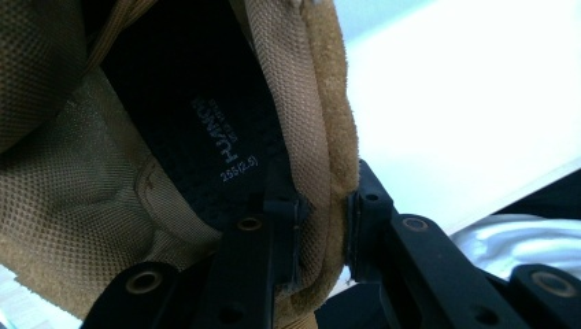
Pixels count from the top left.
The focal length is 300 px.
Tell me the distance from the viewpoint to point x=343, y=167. About 8.3 cm.
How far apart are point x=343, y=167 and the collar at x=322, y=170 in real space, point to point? About 0.6 cm.
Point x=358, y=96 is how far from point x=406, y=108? About 3.8 cm.
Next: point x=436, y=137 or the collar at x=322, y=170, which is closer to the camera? The collar at x=322, y=170.
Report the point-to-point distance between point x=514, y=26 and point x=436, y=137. About 9.4 cm.
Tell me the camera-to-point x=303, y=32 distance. About 7.7 cm.
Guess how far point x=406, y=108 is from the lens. About 21.7 cm.
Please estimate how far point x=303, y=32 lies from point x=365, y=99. About 14.5 cm.
